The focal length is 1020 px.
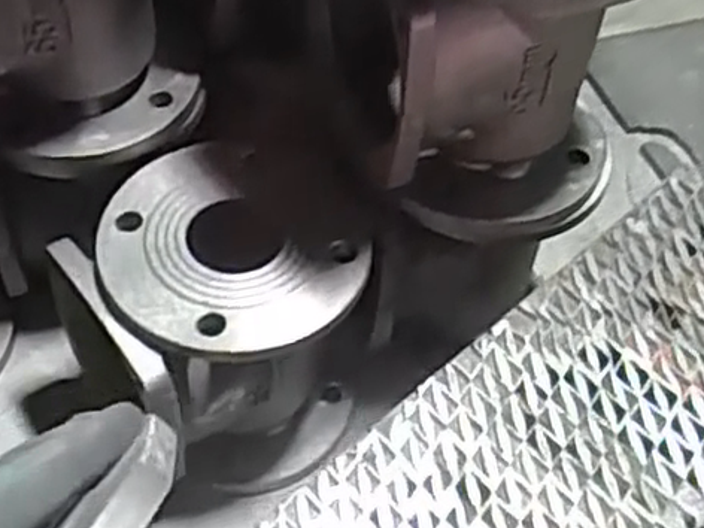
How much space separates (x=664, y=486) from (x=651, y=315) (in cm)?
12.0

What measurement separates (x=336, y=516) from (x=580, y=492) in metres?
0.139

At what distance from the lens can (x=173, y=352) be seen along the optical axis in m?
0.614

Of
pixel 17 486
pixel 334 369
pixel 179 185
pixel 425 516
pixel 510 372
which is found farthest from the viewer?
pixel 334 369

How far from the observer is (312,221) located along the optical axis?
2.165ft

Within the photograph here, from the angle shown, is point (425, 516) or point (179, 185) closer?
point (425, 516)

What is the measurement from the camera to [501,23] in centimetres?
57.9

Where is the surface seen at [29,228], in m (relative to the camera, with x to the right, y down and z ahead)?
(-0.242, -0.026, 0.754)

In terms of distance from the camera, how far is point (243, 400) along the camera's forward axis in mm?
689

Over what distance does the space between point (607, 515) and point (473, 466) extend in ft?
0.252

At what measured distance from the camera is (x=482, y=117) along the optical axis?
2.076 ft

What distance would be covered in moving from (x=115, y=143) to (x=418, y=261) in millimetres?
233

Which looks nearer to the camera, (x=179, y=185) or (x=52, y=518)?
(x=52, y=518)

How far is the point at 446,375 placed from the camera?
0.611 m

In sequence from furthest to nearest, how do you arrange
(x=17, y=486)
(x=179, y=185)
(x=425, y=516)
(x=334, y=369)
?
(x=334, y=369), (x=179, y=185), (x=425, y=516), (x=17, y=486)

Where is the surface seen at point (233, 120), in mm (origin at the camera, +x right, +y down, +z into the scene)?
(-97, -118, 828)

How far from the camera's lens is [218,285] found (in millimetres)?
636

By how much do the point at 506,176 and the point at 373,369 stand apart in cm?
21.4

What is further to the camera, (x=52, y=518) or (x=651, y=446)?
(x=651, y=446)

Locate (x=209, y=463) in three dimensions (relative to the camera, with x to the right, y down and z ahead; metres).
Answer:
(-0.105, 0.146, 0.745)

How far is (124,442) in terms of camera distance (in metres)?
0.338

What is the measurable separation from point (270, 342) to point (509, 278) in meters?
0.236

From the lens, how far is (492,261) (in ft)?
2.519
